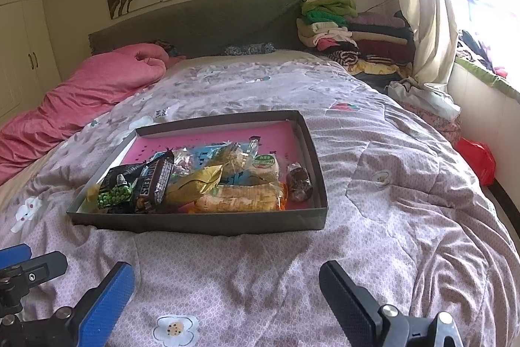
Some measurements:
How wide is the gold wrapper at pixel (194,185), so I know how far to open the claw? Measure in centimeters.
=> 2.4 cm.
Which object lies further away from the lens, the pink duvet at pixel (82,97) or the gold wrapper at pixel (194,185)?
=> The pink duvet.
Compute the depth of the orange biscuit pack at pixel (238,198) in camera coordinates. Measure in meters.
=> 0.215 m.
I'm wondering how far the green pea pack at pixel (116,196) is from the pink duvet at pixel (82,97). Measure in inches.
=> 26.8 in.
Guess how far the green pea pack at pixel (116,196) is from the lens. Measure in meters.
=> 0.228 m.
